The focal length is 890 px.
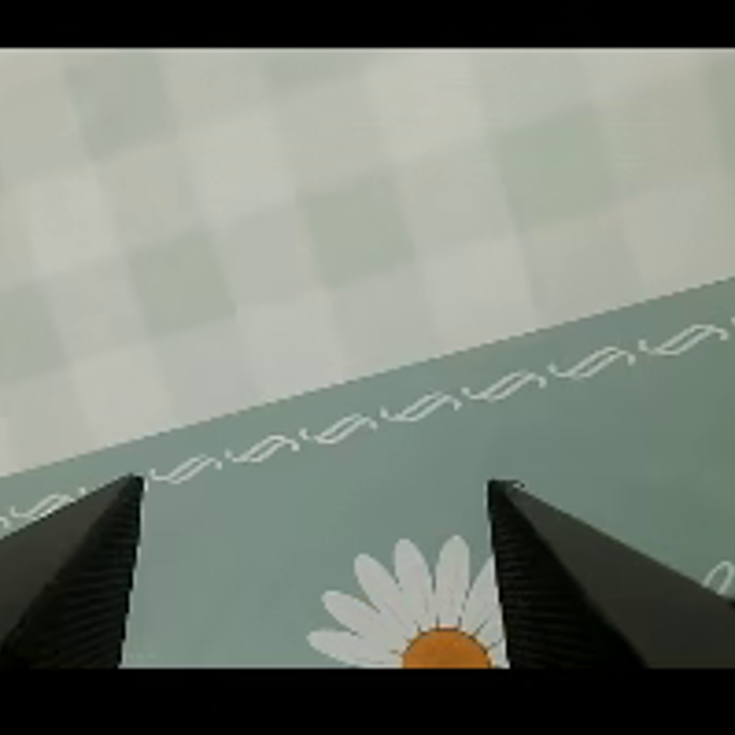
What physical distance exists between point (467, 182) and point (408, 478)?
0.121 meters

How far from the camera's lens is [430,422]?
0.361 meters

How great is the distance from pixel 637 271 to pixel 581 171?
43mm

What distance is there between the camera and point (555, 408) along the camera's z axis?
354mm

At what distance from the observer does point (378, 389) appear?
361mm

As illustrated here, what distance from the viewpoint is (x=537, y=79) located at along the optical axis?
1.094 ft

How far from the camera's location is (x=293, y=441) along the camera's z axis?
1.212ft

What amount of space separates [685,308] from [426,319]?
0.097 m

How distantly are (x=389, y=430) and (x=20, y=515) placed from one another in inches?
6.75

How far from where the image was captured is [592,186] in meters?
0.338

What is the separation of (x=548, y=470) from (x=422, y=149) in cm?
13.6

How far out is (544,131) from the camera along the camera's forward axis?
13.24 inches

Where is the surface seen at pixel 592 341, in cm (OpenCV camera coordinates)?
(8.7, -1.0, 34.8)

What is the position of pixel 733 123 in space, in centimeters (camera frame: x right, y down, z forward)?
(13.2, -8.8, 32.8)

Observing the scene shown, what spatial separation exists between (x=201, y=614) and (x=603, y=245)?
9.09 inches

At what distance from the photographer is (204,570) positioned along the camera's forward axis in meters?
0.385

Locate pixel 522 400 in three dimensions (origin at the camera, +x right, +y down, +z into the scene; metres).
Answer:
(0.061, 0.013, 0.355)

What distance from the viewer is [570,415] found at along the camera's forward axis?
35.4 centimetres
